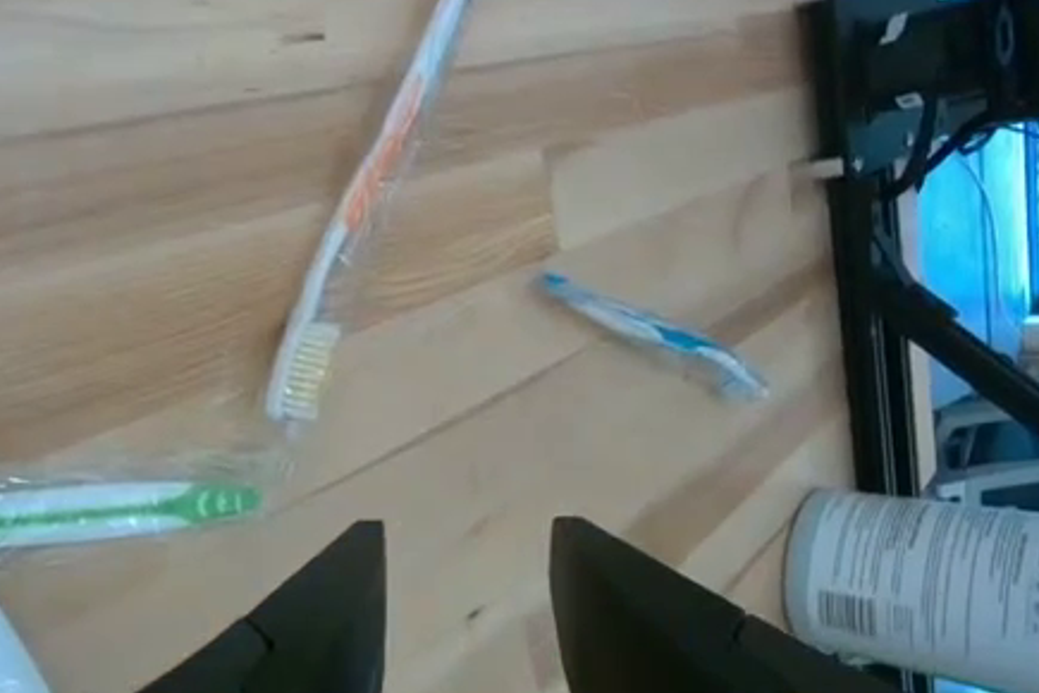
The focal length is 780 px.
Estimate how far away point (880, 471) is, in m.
0.558
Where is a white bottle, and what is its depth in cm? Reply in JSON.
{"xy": [999, 598], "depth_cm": 40.4}
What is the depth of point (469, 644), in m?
0.301
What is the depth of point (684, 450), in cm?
40.4
